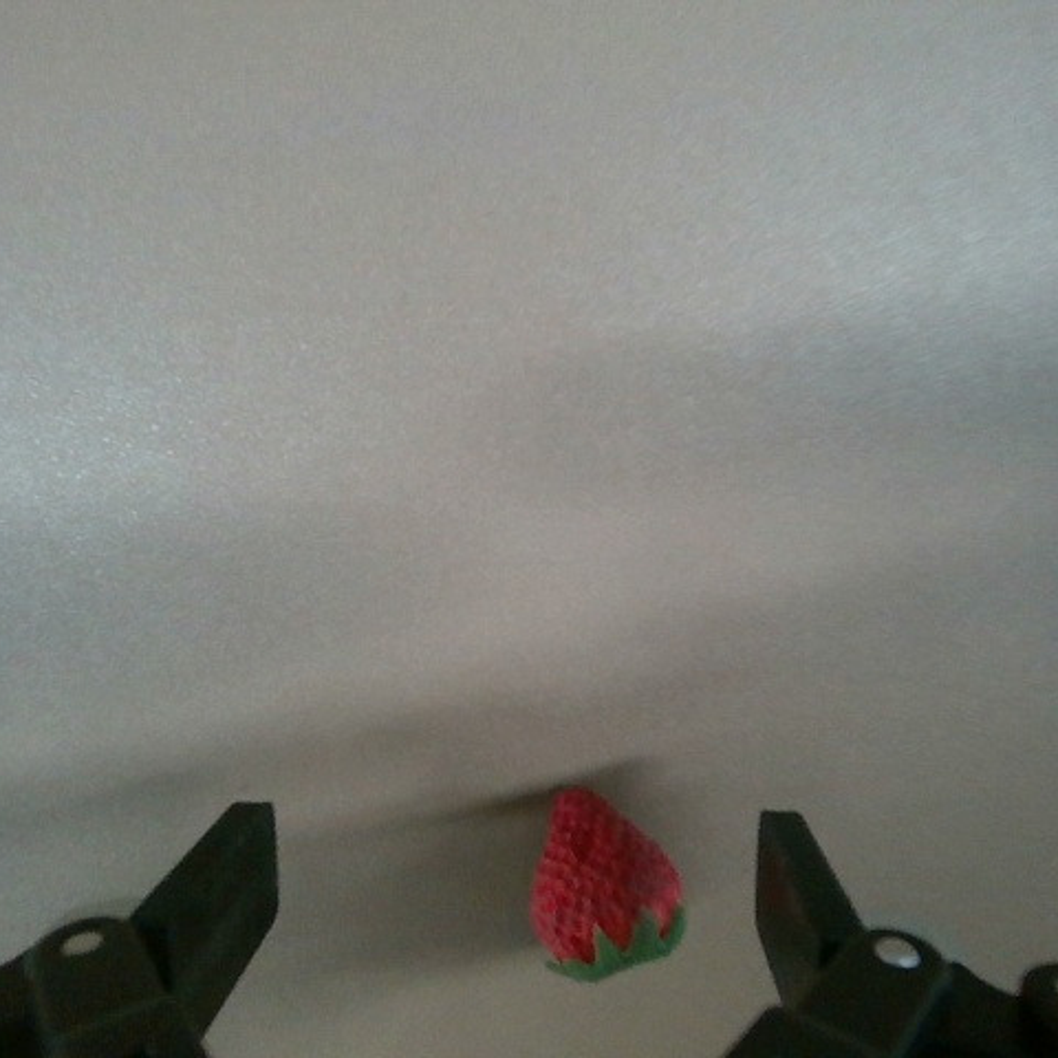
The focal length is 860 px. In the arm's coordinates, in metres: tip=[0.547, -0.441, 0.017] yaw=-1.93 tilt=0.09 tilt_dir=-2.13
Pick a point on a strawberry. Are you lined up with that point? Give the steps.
Strawberry: pixel (605, 898)
Spot straight below the gripper: (515, 812)
Error right in the picture ≈ 0.017 m
Error up in the picture ≈ -0.008 m
Picture right, in the arm's axes = (cos(yaw), sin(yaw)) = (cos(-1.93), sin(-1.93)) = (-0.352, -0.936)
Picture up, in the arm's axes = (-sin(yaw), cos(yaw)) = (0.936, -0.352)
Move = error right × picture right + error up × picture up = 0.017 × (-0.352, -0.936) + (-0.008) × (0.936, -0.352) = (-0.013, -0.013) m
Target = tip + move = (0.547, -0.441) + (-0.013, -0.013) = (0.534, -0.454) m
Length of the move = √((-0.013)² + (-0.013)²) = 0.018 m
Lined up (within 0.02 m)? 0.018 < 0.02, so yes
